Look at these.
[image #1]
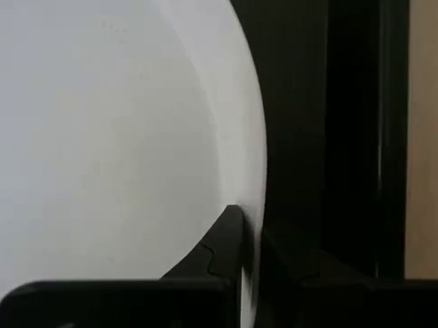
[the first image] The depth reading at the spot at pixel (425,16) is 12.4 centimetres.
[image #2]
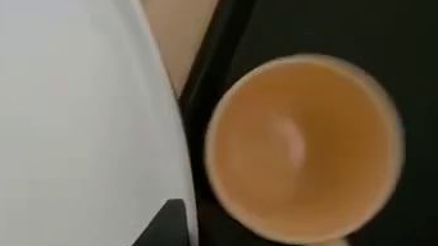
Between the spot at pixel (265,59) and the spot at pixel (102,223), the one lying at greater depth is the spot at pixel (265,59).
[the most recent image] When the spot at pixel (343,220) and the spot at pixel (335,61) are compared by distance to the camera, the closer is the spot at pixel (343,220).
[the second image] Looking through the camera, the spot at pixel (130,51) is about 11.2 centimetres away.
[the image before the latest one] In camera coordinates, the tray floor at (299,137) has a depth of 12.4 centimetres.
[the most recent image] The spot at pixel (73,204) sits 12.0 centimetres from the camera.
